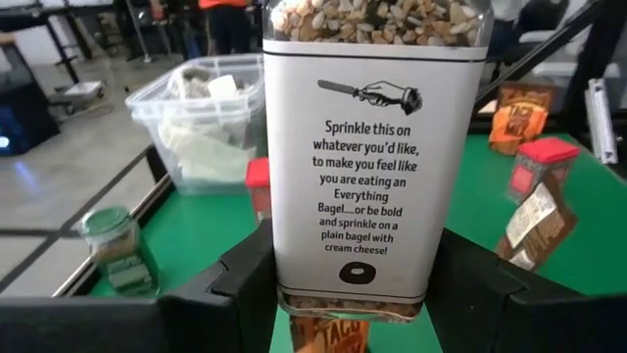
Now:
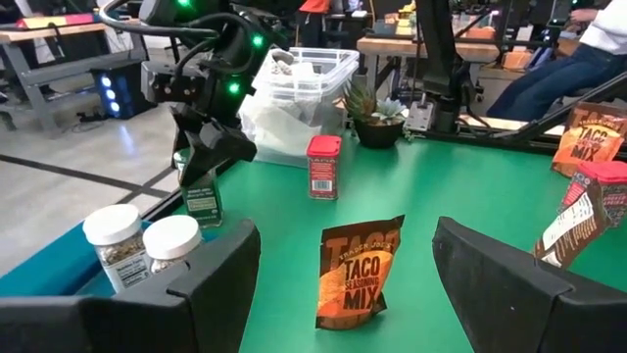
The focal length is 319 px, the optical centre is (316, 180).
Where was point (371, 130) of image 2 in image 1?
hidden
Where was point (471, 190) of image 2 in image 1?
hidden
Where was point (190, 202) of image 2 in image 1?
[113, 277]
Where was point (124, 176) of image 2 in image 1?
[33, 221]
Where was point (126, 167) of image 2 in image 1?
[33, 211]
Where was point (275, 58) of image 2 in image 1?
[187, 77]
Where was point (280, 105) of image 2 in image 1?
[204, 131]
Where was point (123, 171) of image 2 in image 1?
[30, 216]
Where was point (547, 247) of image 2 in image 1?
[514, 245]
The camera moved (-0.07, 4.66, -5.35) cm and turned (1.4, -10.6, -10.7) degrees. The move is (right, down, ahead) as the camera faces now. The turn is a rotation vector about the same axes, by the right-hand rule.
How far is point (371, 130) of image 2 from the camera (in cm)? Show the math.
Match in image 1: hidden, so can't triangulate
Estimated depth ≈ 64.2 cm
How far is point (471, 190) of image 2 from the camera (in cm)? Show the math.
Match in image 1: hidden, so can't triangulate
Estimated depth ≈ 52.5 cm
